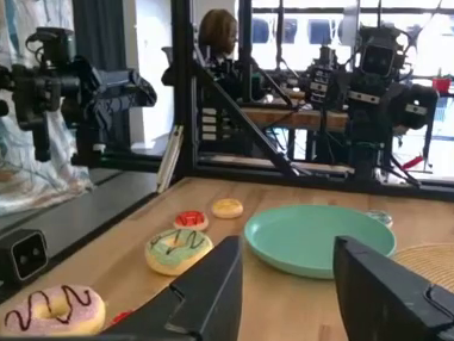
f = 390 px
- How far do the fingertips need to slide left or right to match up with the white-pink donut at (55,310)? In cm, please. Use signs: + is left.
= +19.4
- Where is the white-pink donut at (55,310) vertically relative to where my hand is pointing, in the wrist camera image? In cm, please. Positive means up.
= -16.3
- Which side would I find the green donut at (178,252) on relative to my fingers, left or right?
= left
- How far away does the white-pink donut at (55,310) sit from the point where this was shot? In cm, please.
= 34.5
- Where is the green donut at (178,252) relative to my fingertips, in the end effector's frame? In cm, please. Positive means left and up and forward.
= +10.8, -17.1, +31.2
